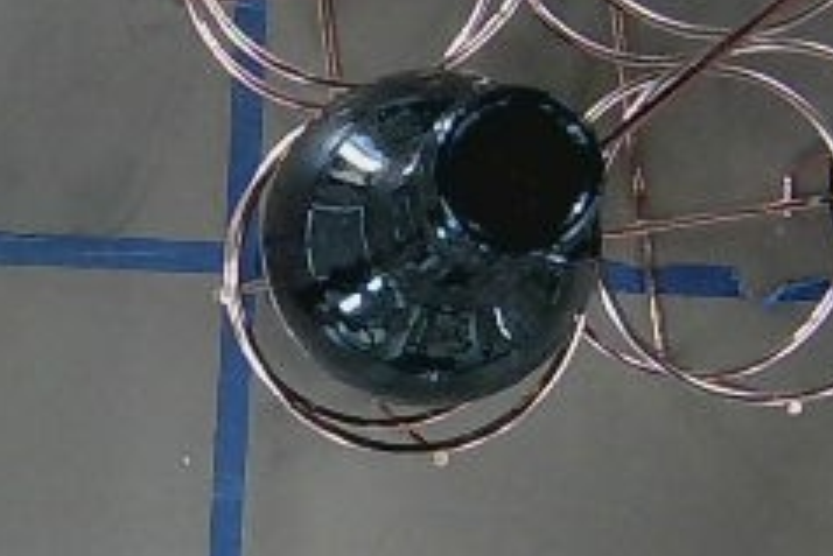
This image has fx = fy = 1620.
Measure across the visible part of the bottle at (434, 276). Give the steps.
Physical size ≈ 7.0 cm
Opposite edges: (434, 71), (434, 403)
Size in the image = 403 - 71 = 332 px
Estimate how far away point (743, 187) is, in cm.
49.4
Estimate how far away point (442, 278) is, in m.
0.305
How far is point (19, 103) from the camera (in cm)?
49.3
